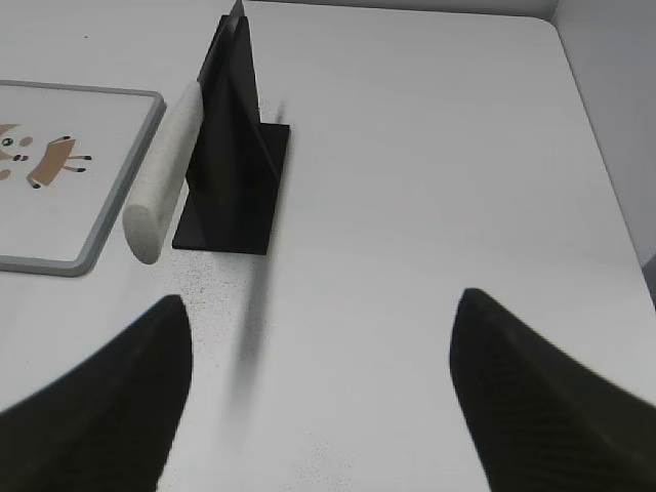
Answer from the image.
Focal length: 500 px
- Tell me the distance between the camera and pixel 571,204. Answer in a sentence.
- It's 17.8 inches away.
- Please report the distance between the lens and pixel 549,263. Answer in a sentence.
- I'd estimate 16.3 inches.
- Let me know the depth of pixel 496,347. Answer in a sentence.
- That's 3.8 inches.
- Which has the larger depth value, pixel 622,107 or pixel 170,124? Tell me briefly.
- Looks like pixel 622,107.
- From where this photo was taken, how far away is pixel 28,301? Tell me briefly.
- Depth: 15.1 inches.
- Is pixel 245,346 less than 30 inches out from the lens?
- Yes.
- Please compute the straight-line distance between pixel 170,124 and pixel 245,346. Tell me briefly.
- Around 6.5 inches, point to point.
